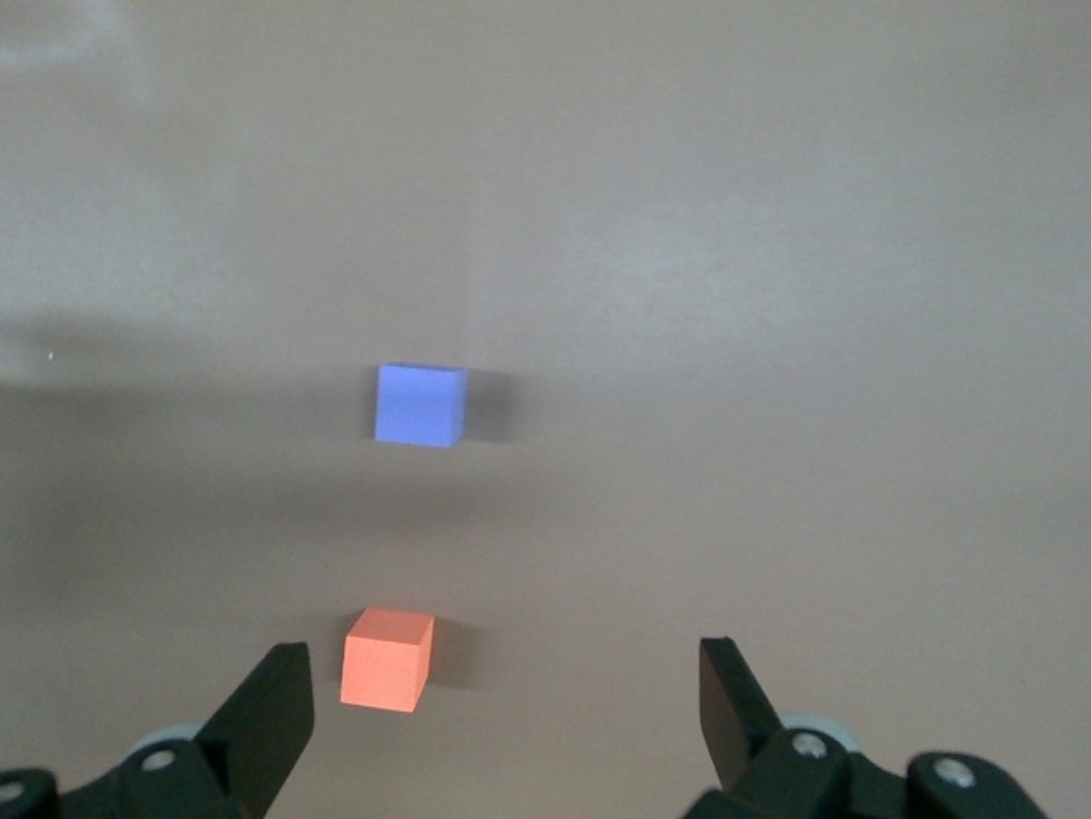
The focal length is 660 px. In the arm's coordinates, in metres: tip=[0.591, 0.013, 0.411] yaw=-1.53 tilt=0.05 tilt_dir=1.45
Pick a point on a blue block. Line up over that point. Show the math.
Blue block: pixel (421, 400)
Going straight down, the gripper lands at: (558, 429)
Error right in the picture ≈ -0.103 m
Error up in the picture ≈ 0.032 m
Picture right, in the arm's axes = (cos(yaw), sin(yaw)) = (cos(-1.53), sin(-1.53)) = (0.041, -0.999)
Picture up, in the arm's axes = (-sin(yaw), cos(yaw)) = (0.999, 0.041)
Move = error right * picture right + error up * picture up = -0.103 * (0.041, -0.999) + 0.032 * (0.999, 0.041) = (0.028, 0.104) m
Goal = tip + move = (0.591, 0.013) + (0.028, 0.104) = (0.619, 0.117) m
Distance to move = sqrt(0.028^2 + 0.104^2) = 0.108 m
Already lined up (within 0.02 m)? 0.108 >= 0.02, so no
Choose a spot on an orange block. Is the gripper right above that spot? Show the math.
Orange block: pixel (387, 644)
Going straight down, the gripper lands at: (558, 429)
Error right in the picture ≈ -0.141 m
Error up in the picture ≈ -0.170 m
Picture right, in the arm's axes = (cos(yaw), sin(yaw)) = (cos(-1.53), sin(-1.53)) = (0.041, -0.999)
Picture up, in the arm's axes = (-sin(yaw), cos(yaw)) = (0.999, 0.041)
Move = error right * picture right + error up * picture up = -0.141 * (0.041, -0.999) + (-0.170) * (0.999, 0.041) = (-0.176, 0.134) m
Goal = tip + move = (0.591, 0.013) + (-0.176, 0.134) = (0.415, 0.147) m
Distance to move = sqrt((-0.176)^2 + 0.134^2) = 0.221 m
Lined up (within 0.02 m)? 0.221 >= 0.02, so no
